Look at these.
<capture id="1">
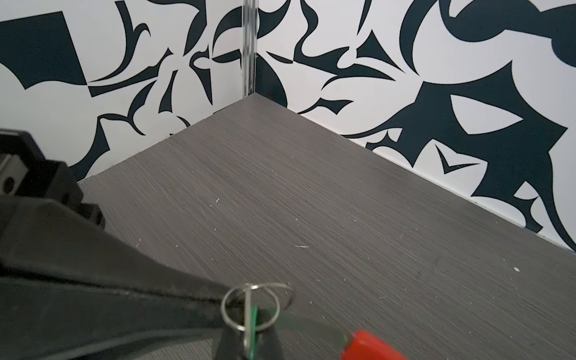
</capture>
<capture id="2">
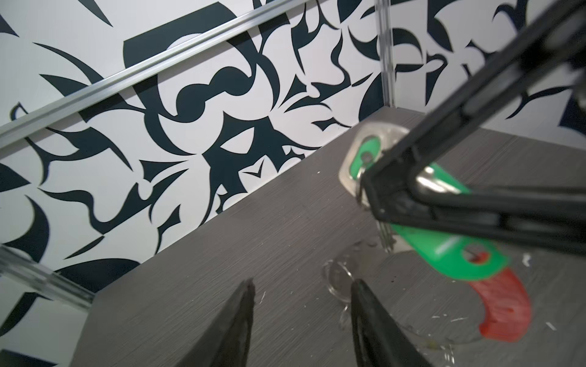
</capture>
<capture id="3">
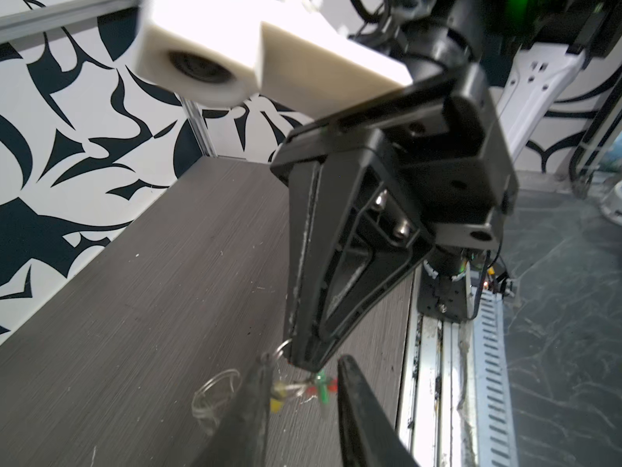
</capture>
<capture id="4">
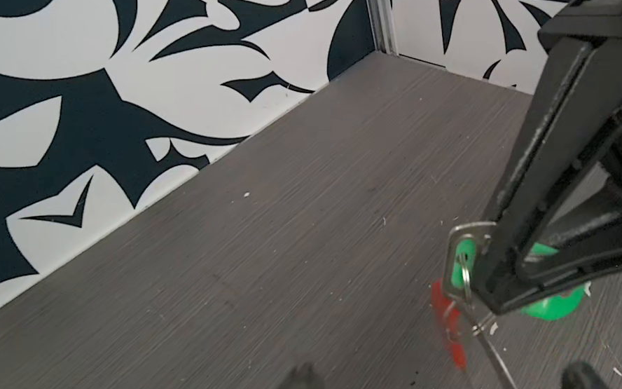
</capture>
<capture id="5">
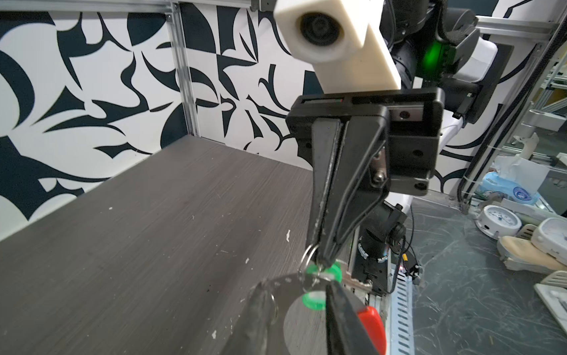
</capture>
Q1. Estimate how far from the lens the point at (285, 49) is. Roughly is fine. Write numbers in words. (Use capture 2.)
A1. Six hundred nine millimetres.

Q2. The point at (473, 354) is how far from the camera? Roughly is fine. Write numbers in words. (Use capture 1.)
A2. Four hundred thirty-five millimetres.

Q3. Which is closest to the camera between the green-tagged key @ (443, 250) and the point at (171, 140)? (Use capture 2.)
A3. The green-tagged key @ (443, 250).

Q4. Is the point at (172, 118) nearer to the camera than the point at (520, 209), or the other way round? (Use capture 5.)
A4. The point at (520, 209).

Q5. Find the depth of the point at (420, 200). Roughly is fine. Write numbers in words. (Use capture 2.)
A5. Fifty-seven millimetres.

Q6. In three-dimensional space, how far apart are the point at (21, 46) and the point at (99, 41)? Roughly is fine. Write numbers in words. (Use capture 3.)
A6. One hundred fifty-one millimetres.

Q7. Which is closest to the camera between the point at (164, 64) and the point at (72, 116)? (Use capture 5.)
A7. The point at (72, 116).

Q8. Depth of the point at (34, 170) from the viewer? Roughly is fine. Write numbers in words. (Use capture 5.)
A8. Five hundred sixty-eight millimetres.

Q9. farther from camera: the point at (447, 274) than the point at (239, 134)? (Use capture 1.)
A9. Nope.

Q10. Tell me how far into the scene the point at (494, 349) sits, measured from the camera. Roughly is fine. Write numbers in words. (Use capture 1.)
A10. Four hundred forty-five millimetres.

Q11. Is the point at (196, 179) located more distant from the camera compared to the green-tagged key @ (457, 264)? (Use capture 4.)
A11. Yep.

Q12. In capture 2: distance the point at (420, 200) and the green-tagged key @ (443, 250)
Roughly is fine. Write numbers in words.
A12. Eighteen millimetres.

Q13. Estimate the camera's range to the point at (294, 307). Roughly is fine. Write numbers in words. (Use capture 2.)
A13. Three hundred seventy-six millimetres.

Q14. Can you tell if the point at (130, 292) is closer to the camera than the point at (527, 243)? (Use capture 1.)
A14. Yep.

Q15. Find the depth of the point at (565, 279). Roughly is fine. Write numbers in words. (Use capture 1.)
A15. Five hundred forty-seven millimetres.

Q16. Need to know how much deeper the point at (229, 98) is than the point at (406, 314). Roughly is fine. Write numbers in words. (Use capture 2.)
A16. Two hundred seventy-eight millimetres.

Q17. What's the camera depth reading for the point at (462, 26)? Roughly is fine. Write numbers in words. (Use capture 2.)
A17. Five hundred thirty-two millimetres.

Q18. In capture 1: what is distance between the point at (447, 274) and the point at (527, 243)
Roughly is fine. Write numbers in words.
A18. One hundred ninety-three millimetres.

